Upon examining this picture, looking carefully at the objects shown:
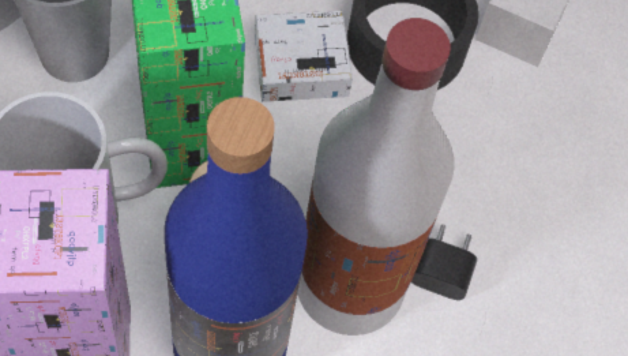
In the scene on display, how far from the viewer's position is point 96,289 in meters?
0.588

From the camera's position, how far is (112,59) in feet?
2.908

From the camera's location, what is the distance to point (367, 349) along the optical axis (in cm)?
80.1

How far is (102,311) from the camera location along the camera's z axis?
0.614 metres

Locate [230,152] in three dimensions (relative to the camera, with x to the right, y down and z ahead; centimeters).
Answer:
(-3.7, -1.1, 52.0)

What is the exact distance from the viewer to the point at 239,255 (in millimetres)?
592

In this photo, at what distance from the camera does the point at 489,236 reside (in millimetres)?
845

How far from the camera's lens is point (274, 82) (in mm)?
857

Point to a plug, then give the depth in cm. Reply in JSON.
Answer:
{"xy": [446, 268], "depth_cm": 80.5}

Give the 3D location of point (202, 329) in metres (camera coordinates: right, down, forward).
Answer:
(-0.062, 0.084, 0.664)

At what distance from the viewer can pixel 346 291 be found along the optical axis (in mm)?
735
